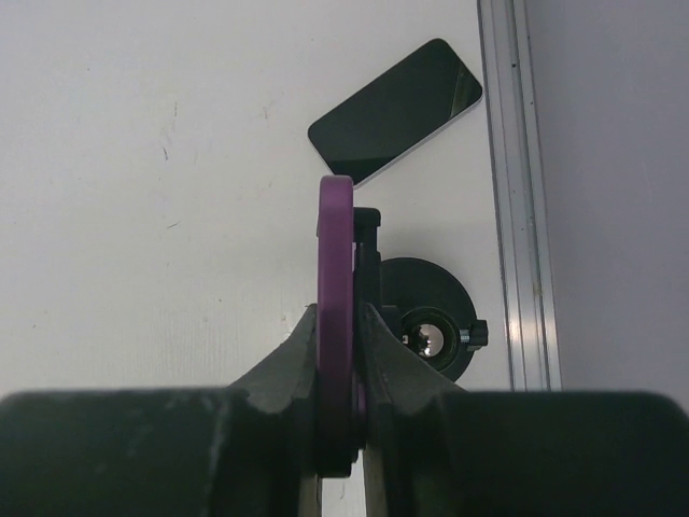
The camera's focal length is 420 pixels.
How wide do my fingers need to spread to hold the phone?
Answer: 2.8 inches
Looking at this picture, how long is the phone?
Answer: 5.7 inches
